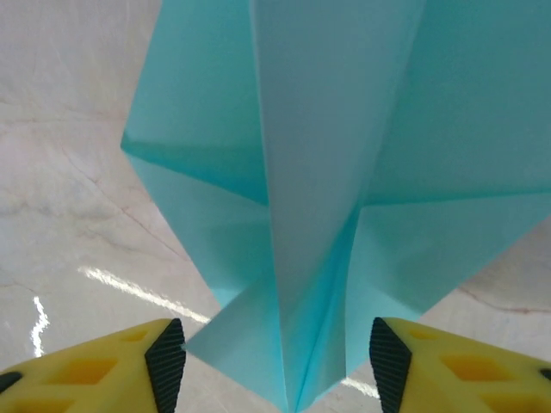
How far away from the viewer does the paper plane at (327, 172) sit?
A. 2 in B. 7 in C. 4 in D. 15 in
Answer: C
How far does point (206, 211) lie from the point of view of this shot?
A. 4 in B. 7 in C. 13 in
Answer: A
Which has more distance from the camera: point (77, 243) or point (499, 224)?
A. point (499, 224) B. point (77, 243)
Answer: B
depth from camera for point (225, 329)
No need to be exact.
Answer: 4 in.
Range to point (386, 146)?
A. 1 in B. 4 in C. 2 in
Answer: B
